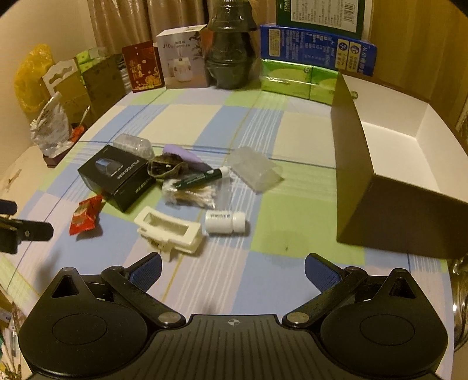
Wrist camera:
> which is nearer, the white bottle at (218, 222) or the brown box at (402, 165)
The white bottle is nearer the lens.
